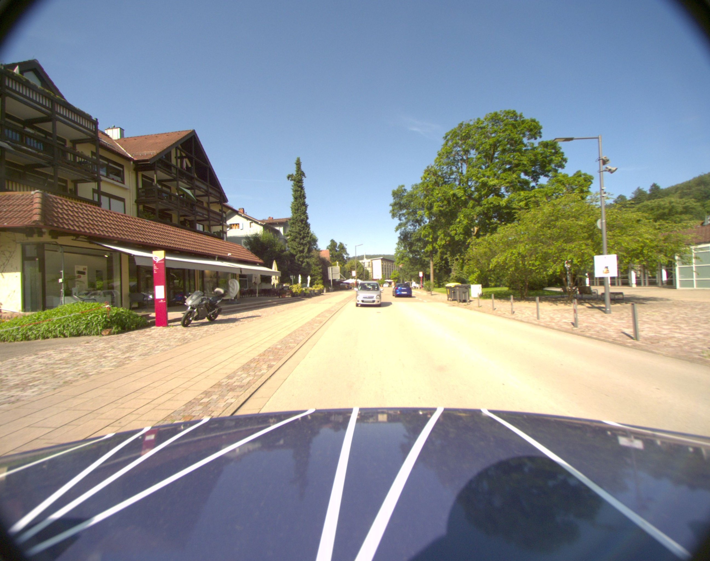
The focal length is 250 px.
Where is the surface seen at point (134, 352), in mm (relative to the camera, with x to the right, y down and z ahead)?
(-5321, 1649, 5992)

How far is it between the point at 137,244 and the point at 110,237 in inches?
37.7

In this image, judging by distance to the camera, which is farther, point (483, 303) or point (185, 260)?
point (483, 303)

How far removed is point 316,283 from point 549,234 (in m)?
29.3

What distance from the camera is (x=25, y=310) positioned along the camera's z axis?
876 cm

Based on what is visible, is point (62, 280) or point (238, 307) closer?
point (62, 280)

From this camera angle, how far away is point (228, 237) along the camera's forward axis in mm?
40352

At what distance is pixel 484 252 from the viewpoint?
17981 millimetres

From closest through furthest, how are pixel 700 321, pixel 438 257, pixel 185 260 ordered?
pixel 700 321, pixel 185 260, pixel 438 257

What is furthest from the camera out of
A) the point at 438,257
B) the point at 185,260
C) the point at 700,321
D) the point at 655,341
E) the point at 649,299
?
the point at 438,257

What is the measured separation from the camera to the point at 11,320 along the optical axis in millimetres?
8262

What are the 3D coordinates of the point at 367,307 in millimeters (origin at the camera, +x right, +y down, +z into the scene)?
(759, 1618, 16912)

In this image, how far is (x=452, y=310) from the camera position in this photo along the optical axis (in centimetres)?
1534

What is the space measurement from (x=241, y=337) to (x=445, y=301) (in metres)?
17.7

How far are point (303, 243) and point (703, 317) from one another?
125 feet

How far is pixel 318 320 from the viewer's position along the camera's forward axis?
10944 millimetres

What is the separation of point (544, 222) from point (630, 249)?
3.35 metres

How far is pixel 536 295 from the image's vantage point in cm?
2000

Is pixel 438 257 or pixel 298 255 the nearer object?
pixel 298 255

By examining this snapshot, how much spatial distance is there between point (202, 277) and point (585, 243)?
2197cm

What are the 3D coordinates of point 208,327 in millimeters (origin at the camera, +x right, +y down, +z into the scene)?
(-5501, 1629, 9284)

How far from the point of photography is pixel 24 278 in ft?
28.7

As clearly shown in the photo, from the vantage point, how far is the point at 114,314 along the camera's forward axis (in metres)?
7.86
